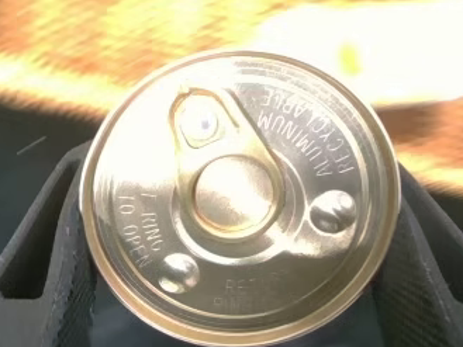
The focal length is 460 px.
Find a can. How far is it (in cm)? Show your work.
Position in the image: (239, 187)
Edges: (80, 199), (398, 199)
Size in pixels = 398 - 80 = 318 px
True size ≈ 7.0 cm
Depth = focal length · true size / size in pixels = 460 · 7.0 / 318 = 10.1 cm
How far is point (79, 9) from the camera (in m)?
0.205
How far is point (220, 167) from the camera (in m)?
0.098
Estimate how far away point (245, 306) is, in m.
0.102
